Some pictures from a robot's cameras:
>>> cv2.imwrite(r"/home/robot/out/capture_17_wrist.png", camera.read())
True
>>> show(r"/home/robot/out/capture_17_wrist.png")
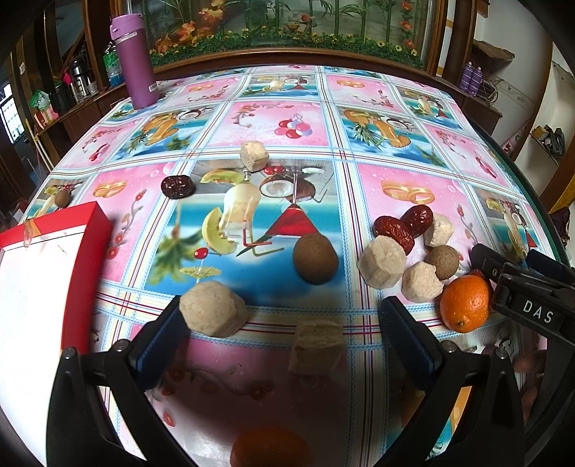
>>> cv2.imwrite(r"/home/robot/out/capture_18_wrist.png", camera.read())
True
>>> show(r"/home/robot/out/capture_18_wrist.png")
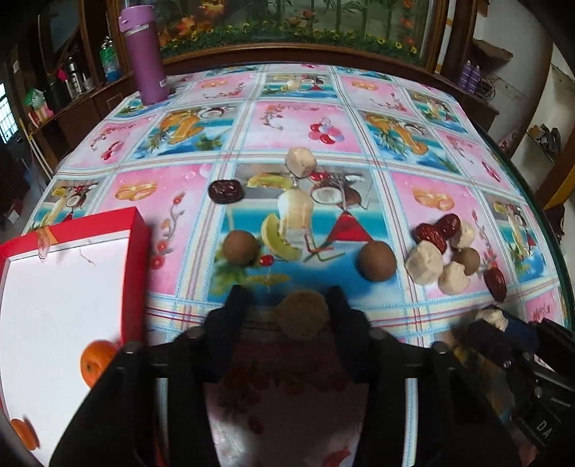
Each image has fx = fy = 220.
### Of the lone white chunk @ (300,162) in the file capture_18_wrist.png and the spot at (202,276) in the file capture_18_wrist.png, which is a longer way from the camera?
Out of the lone white chunk @ (300,162) in the file capture_18_wrist.png and the spot at (202,276) in the file capture_18_wrist.png, the one further from the camera is the lone white chunk @ (300,162) in the file capture_18_wrist.png.

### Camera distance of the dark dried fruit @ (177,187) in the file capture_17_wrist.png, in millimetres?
Seen from the camera, the dark dried fruit @ (177,187) in the file capture_17_wrist.png lies at a depth of 149mm.

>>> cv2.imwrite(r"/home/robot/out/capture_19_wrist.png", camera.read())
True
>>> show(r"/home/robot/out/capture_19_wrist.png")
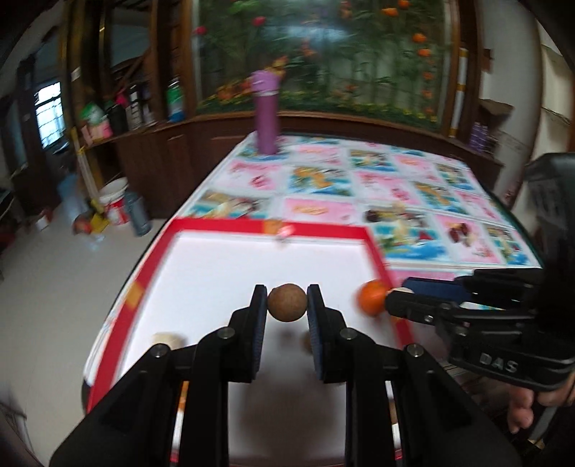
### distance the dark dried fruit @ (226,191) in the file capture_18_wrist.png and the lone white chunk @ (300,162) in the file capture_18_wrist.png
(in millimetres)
The Euclidean distance from the dark dried fruit @ (226,191) in the file capture_18_wrist.png to the lone white chunk @ (300,162) in the file capture_18_wrist.png measures 63mm.

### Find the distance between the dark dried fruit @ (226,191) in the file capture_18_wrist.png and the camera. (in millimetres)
From the look of it, the dark dried fruit @ (226,191) in the file capture_18_wrist.png is 155mm from the camera.

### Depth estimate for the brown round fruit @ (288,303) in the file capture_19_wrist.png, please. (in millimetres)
Looking through the camera, the brown round fruit @ (288,303) in the file capture_19_wrist.png is about 108mm away.

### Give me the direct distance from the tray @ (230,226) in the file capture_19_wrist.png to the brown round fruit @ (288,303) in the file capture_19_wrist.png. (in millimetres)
In the real scene, the tray @ (230,226) in the file capture_19_wrist.png and the brown round fruit @ (288,303) in the file capture_19_wrist.png are separated by 190mm, point to point.

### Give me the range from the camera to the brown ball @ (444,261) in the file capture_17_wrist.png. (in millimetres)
The z-distance from the camera to the brown ball @ (444,261) in the file capture_17_wrist.png is 108mm.

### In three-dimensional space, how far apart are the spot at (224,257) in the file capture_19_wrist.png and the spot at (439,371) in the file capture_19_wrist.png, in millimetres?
Measured point to point, the spot at (224,257) in the file capture_19_wrist.png and the spot at (439,371) in the file capture_19_wrist.png are 242mm apart.

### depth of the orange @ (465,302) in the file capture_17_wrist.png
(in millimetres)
The orange @ (465,302) in the file capture_17_wrist.png has a depth from the camera of 82mm.

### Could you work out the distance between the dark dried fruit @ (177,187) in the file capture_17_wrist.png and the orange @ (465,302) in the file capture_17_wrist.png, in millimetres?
The segment joining the dark dried fruit @ (177,187) in the file capture_17_wrist.png and the orange @ (465,302) in the file capture_17_wrist.png has a length of 200mm.

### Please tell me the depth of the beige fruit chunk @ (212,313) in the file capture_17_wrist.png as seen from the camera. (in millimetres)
From the lens, the beige fruit chunk @ (212,313) in the file capture_17_wrist.png is about 85mm away.

